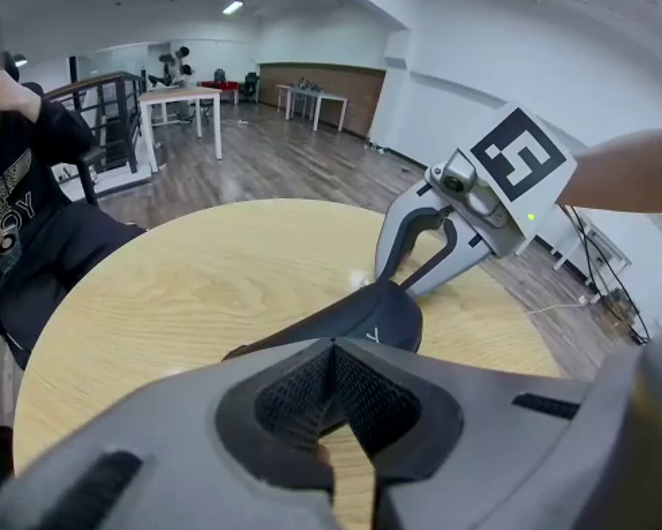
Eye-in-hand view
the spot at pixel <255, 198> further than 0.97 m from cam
Yes
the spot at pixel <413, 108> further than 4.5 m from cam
No
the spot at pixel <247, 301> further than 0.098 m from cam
Yes
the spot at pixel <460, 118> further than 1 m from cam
Yes
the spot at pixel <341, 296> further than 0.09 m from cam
Yes
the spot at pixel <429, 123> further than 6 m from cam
No
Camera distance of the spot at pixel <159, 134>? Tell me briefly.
Roughly 2.26 m from the viewpoint.
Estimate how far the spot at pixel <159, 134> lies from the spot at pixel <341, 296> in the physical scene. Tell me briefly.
roughly 4.01 m
